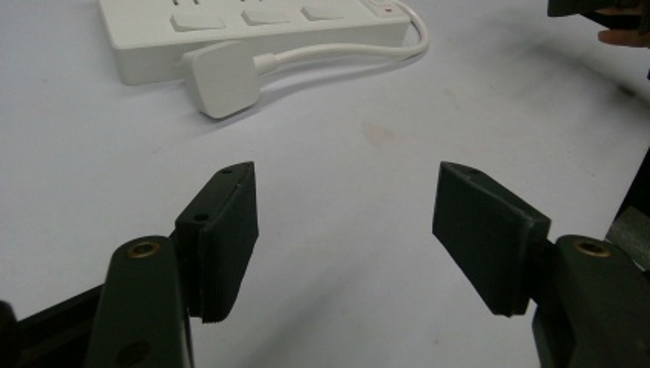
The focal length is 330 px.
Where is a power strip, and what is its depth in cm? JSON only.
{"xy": [158, 28], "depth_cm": 18.8}
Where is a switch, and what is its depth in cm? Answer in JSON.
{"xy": [256, 17], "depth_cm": 21.4}
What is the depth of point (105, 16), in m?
0.187
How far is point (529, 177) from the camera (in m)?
0.219
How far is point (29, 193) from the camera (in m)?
0.143
